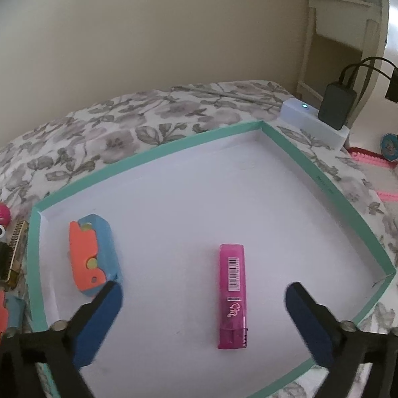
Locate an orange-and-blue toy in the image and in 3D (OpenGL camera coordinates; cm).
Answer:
(95,252), at (-8.3, -4.1, -14.4)

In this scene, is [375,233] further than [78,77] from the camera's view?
No

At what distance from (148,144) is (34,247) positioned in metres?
0.188

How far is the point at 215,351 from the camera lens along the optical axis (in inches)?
4.48

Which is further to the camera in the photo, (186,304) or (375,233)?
(375,233)

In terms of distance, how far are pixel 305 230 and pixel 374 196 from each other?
0.144 meters

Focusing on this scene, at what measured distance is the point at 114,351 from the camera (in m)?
0.113

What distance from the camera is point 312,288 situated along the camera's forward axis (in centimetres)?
13.8

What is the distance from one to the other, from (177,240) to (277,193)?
11.0cm

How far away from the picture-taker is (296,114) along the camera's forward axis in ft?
0.911

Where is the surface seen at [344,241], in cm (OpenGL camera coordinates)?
(14.4, -3.8, -16.2)

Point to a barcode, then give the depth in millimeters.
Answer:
(234, 274), 140 millimeters

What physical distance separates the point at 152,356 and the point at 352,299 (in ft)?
0.565

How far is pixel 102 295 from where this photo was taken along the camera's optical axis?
0.080m

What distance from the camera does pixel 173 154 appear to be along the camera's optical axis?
0.715 feet

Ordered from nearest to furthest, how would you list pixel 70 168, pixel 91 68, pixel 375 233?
pixel 375 233 → pixel 70 168 → pixel 91 68

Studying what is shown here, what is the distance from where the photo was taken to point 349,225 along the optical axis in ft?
0.535

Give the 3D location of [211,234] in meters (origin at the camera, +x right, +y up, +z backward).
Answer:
(0.011, -0.031, -0.173)

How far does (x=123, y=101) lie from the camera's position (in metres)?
0.368
